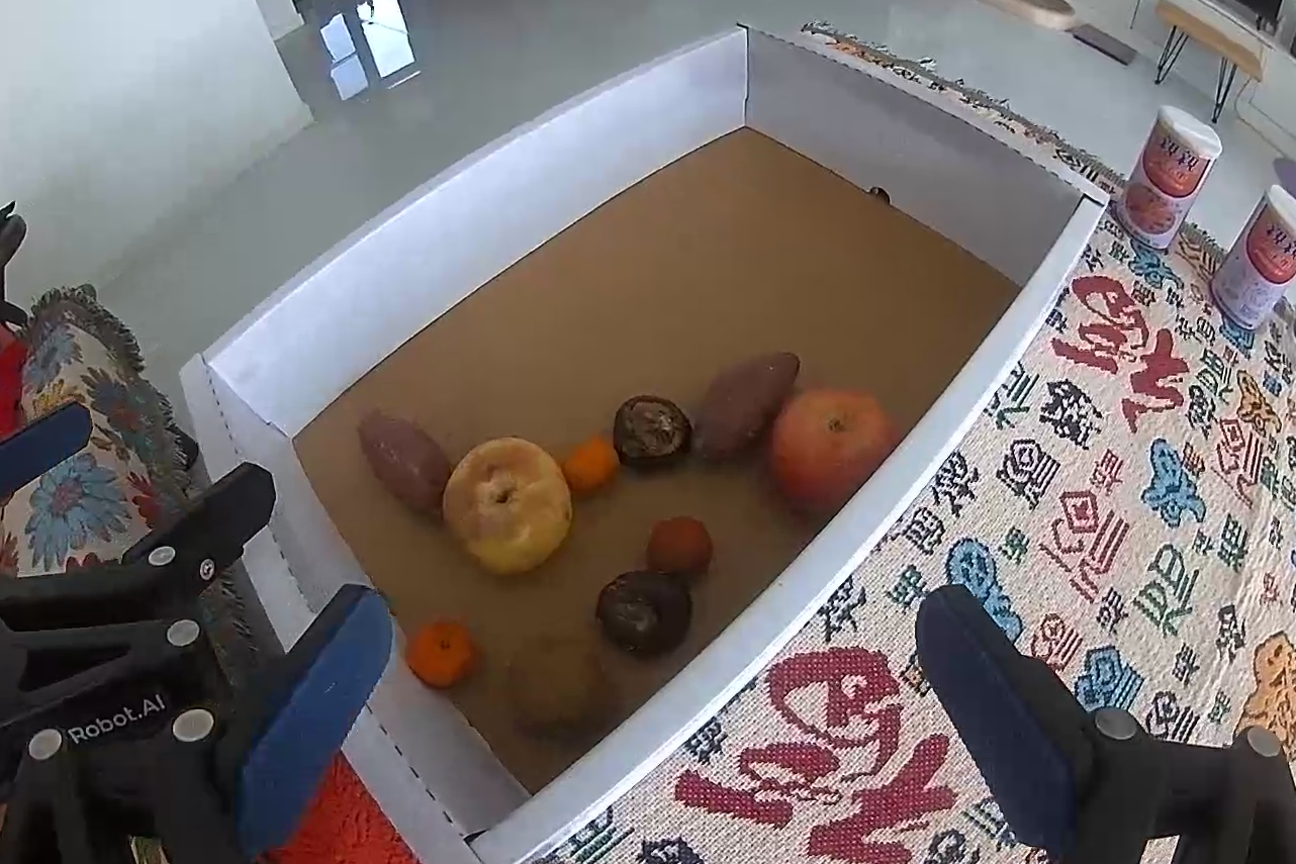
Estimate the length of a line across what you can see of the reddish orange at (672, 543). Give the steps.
Physical size ≈ 3.1 cm
Edges: (648, 540), (712, 550)
Apparent size = sqrt((712 - 648)^2 + (550 - 540)^2) = 65 px
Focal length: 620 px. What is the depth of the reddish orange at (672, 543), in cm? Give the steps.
Distance = focal length * physical size / apparent size = 620 * 3.1 / 65 = 29.6 cm
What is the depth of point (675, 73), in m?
0.409
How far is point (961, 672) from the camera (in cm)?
8.7
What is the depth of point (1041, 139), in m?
0.483
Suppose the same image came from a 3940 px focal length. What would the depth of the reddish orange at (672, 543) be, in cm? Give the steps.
Distance = focal length * physical size / apparent size = 3940 * 3.1 / 65 = 187.9 cm
